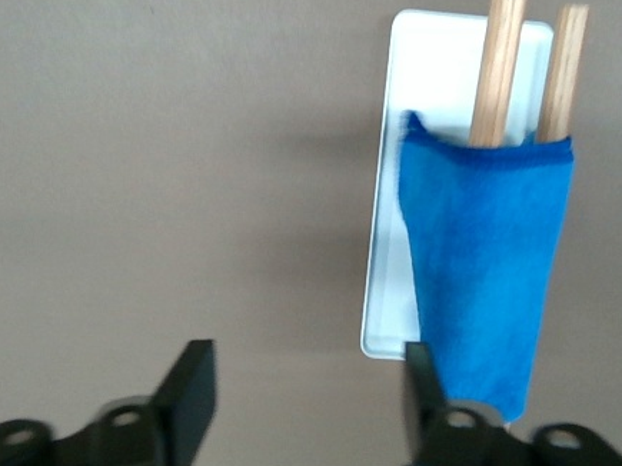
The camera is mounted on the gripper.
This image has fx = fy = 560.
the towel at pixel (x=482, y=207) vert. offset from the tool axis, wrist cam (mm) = up 42
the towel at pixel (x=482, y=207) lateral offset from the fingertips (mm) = right 75
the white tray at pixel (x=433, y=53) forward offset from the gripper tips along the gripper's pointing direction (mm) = 214
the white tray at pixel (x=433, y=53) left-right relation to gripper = right
